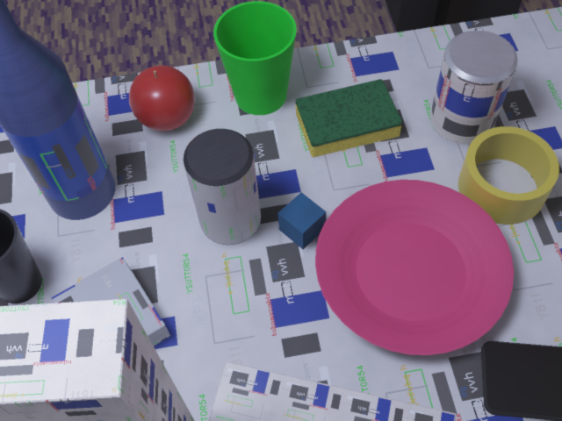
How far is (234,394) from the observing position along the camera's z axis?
1.936 ft

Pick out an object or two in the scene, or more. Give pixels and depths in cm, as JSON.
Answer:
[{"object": "cube", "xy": [301, 220], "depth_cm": 70.6}, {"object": "sponge", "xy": [348, 117], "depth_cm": 78.3}, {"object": "plate", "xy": [414, 267], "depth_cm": 70.9}]

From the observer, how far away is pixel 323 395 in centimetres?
58.7

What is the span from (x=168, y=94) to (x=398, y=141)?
0.265 m

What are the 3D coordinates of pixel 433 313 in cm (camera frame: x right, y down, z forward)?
(15.0, 10.1, 68.2)

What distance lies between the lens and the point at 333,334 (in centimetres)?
67.9

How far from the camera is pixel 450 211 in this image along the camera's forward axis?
729 millimetres

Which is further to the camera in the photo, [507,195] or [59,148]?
[507,195]

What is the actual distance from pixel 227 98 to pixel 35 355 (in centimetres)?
51.5

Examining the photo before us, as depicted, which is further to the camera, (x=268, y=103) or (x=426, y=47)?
(x=426, y=47)

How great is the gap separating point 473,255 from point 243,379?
27.3cm

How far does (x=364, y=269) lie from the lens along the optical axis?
2.327ft

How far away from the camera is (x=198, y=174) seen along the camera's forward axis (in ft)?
2.081

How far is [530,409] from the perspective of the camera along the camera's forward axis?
2.056ft

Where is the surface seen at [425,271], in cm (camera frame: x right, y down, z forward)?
(14.7, 6.2, 70.6)

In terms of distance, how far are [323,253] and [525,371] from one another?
21.9cm

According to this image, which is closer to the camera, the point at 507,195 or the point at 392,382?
the point at 392,382

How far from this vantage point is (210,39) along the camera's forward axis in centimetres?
203.4
